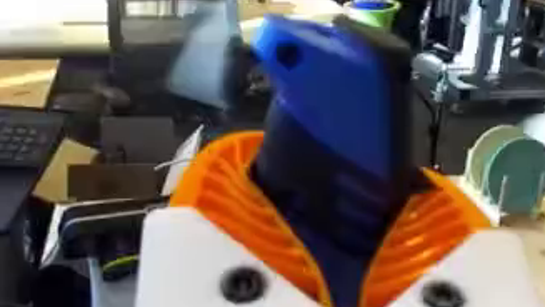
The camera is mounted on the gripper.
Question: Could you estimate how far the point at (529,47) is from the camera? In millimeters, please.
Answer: 4436 millimeters

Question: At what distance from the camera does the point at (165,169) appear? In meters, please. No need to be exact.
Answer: 1.14 meters

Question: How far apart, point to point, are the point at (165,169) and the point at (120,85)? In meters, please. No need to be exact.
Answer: 1.02 meters

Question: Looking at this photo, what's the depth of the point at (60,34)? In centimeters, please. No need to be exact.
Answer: 220 centimeters

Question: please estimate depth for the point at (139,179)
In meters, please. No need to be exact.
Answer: 1.11 meters

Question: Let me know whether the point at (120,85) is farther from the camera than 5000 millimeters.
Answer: No

